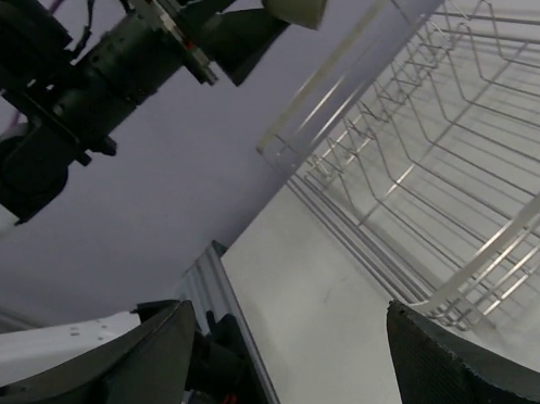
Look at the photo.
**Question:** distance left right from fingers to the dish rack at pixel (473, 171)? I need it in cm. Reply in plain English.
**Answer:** Estimate: 19.4 cm right.

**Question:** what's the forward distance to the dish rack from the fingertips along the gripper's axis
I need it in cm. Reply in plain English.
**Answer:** I'd say 27.6 cm.

